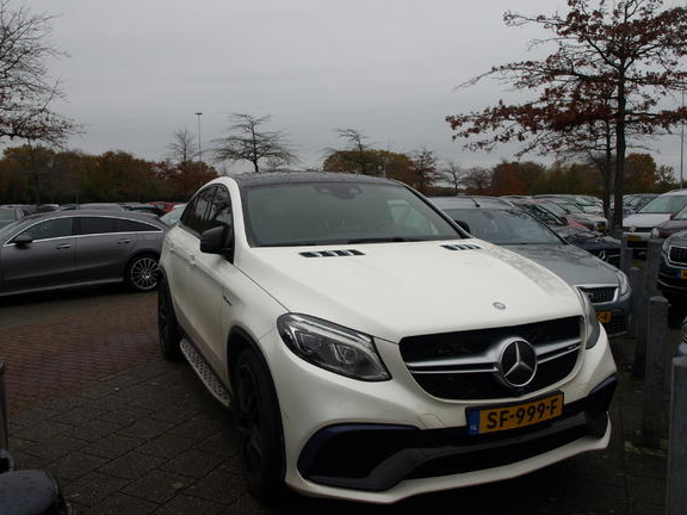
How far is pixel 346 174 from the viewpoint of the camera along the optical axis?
468cm

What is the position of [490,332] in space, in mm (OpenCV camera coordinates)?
(658, 333, 2568)

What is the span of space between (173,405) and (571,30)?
37.3ft

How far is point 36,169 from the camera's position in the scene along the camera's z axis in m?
44.9

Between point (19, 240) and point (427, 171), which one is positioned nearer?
point (19, 240)

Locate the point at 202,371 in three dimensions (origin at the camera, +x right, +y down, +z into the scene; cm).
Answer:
(-98, 79, 401)

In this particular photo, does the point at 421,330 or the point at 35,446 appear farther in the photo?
the point at 35,446

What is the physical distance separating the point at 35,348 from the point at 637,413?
5896 millimetres

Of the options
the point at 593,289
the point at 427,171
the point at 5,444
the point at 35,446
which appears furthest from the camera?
the point at 427,171

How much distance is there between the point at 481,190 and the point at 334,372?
57.5m

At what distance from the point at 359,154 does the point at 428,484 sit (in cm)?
2790

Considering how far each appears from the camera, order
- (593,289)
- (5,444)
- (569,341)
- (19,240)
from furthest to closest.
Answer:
1. (19,240)
2. (593,289)
3. (569,341)
4. (5,444)

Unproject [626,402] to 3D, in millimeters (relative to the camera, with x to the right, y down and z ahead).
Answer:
(2100, 1074, 4247)

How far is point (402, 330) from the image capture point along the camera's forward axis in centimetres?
245

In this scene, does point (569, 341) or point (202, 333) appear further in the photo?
point (202, 333)

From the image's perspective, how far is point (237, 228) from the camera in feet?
11.9

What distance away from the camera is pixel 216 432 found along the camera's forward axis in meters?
3.80

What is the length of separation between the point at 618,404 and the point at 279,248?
108 inches

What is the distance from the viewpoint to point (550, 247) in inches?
256

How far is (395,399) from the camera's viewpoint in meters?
2.39

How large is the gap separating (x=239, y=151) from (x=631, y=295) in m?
27.8

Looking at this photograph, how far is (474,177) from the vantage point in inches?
2161

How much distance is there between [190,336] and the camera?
176 inches
